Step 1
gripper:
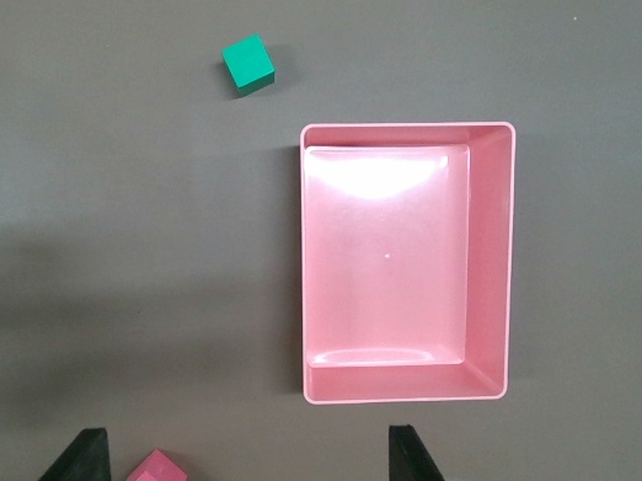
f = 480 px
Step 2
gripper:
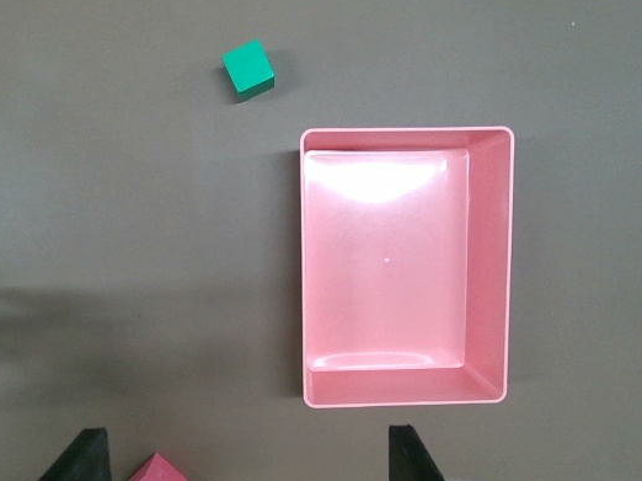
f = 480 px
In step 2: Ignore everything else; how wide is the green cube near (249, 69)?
5.1cm
